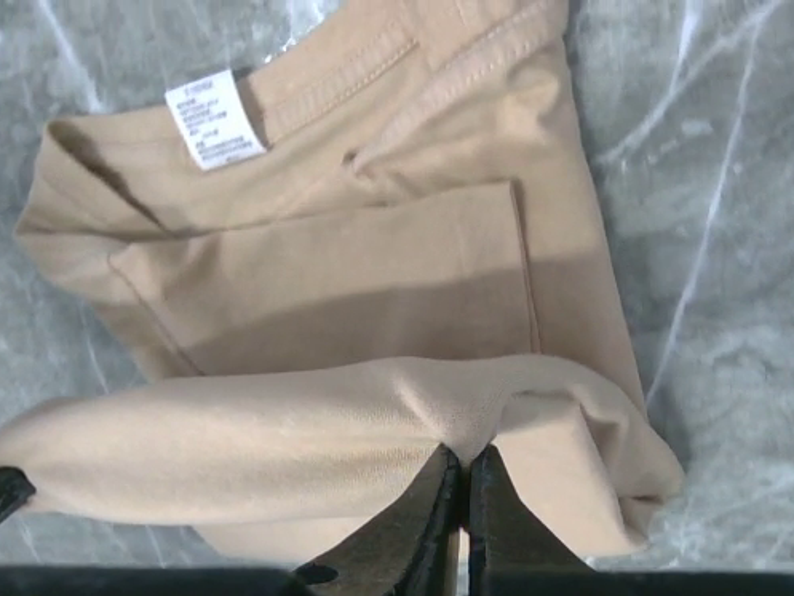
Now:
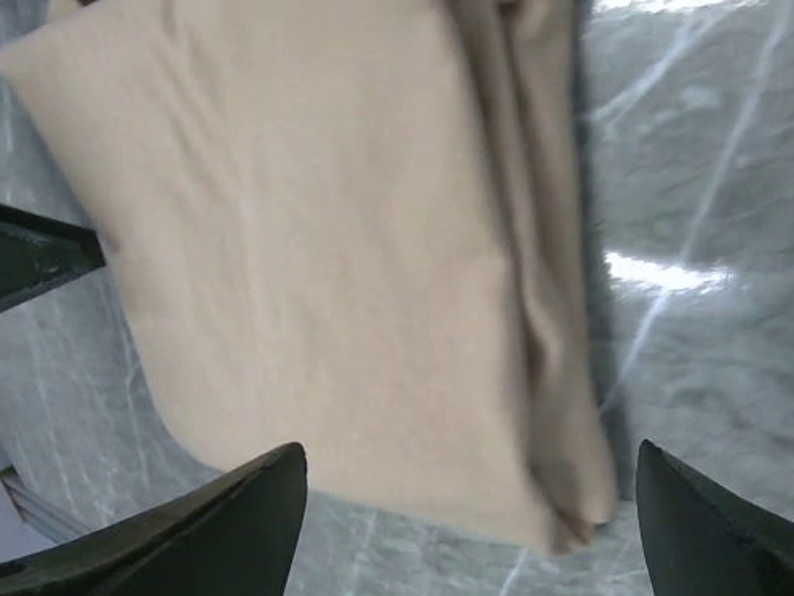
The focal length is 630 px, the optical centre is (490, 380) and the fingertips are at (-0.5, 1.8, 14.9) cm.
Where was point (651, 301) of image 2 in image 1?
[680, 292]
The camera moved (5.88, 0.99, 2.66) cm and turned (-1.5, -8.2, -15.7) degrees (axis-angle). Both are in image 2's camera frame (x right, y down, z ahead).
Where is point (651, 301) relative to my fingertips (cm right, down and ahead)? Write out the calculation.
Match in image 1: (680, 292)
Lens distortion: small
With the camera's turn undone = (680, 292) rotated by (1.5, 8.2, 15.7) degrees = (804, 341)
Shift in x = 804 − 651 = 153 px
Pixels from centre = 804 − 490 = 314 px
Depth = (focal length × move right − pixels from centre × move ahead) / shift = (630 × 5.88 − 314 × 2.66) / 153 = (3704.4 − 835.24) / 153 = 2869.16 / 153 = 18.8 cm
Right of the camera = (x − centre x) × depth / focal length = (651 − 490) × 18.8 / 630 = 4.8 cm
Down from the camera = (y − centre y) × depth / focal length = (301 − 380) × 18.8 / 630 = -2.4 cm
From the fingertips = (right, down, depth) − fingertips = (4.8, -2.4, 18.8) − (-0.5, 1.8, 14.9) = (5.3, -4.2, 3.9) cm
Between the fingers? no
